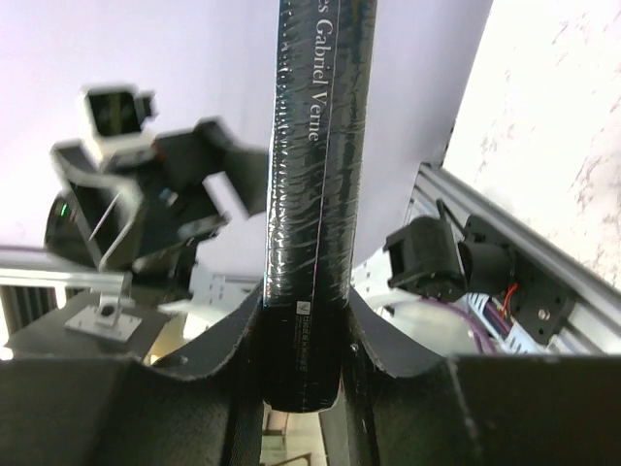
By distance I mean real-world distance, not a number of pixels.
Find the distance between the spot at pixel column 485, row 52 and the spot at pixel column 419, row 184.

~0.250 metres

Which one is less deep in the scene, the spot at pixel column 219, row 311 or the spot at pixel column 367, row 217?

Should be the spot at pixel column 219, row 311.

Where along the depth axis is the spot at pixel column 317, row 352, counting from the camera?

Around 0.113 metres.

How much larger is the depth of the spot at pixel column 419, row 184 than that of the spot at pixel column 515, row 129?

Depth difference is 0.250 metres.

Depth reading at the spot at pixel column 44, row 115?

It's roughly 0.605 metres from the lens.

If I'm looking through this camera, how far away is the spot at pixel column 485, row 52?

Somewhere near 0.551 metres.

